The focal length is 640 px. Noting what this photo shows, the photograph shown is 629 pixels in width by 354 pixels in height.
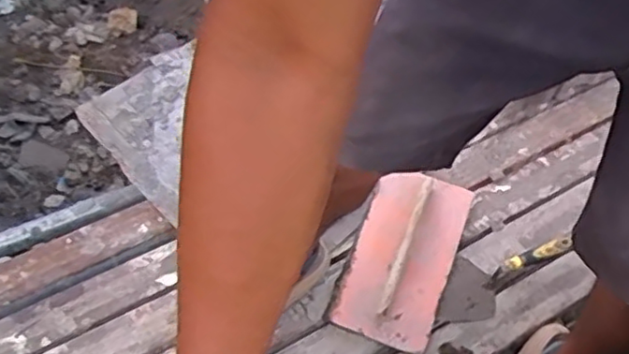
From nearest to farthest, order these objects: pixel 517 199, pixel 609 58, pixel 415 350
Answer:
pixel 609 58 < pixel 415 350 < pixel 517 199

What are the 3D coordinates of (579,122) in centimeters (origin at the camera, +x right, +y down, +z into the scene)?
(53.3, -11.0, 129.7)

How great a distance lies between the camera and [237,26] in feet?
0.944

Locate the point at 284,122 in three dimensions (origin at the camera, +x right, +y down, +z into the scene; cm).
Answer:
(-1.5, -2.7, 31.2)

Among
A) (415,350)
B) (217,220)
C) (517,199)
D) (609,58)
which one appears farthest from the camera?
(517,199)

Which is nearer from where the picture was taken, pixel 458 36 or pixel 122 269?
pixel 458 36

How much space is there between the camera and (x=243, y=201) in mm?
320

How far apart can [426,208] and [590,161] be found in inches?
14.82

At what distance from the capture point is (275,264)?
1.127 feet

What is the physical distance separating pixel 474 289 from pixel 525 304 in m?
0.086

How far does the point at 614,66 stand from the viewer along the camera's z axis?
1.727ft

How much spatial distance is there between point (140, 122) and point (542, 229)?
0.756m

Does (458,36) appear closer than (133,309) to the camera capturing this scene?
Yes

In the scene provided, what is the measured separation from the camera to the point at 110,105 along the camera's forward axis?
47.27 inches

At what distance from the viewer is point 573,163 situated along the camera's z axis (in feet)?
4.091

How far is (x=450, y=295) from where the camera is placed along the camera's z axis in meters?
1.057

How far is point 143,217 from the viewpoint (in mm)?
1101

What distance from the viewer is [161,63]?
4.176 ft

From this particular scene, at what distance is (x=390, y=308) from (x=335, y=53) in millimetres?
769

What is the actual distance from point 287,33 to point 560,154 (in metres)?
1.088

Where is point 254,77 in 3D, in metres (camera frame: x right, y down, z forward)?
(-0.028, -0.047, 0.297)

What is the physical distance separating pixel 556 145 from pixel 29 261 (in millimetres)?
987

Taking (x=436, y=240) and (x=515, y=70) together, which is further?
(x=436, y=240)
